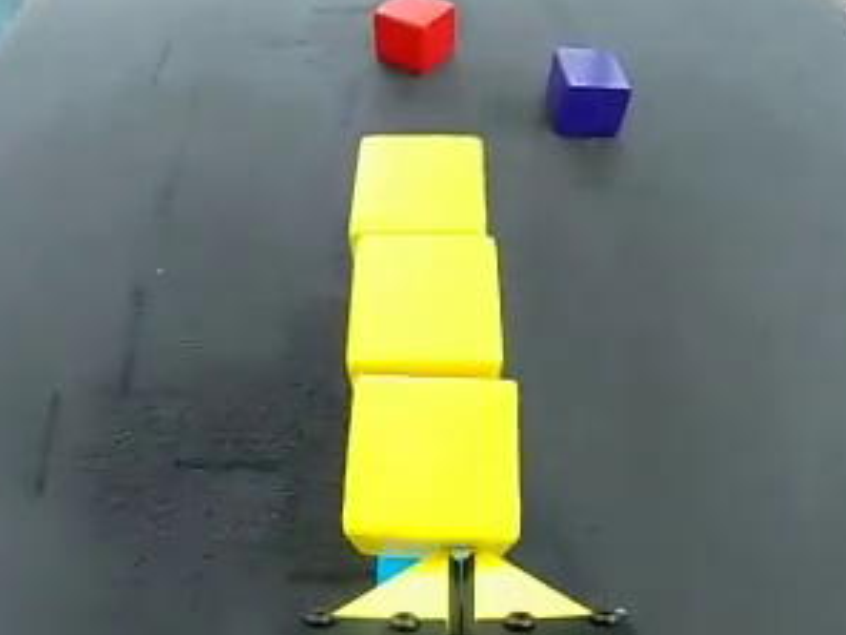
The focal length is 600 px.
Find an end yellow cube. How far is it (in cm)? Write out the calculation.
Location: (415, 178)
Edge pixels: (356, 190), (484, 184)
Apparent size = sqrt((484 - 356)^2 + (190 - 184)^2) = 128 px
Real size: about 3.0 cm
Depth = focal length * real size / apparent size = 600 * 3.0 / 128 = 14.1 cm
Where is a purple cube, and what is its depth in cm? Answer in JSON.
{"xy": [587, 87], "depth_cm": 24.8}
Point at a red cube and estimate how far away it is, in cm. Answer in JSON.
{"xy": [415, 27], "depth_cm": 26.6}
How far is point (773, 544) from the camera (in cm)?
18.4
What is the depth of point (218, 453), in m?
0.194
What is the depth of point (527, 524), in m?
0.187
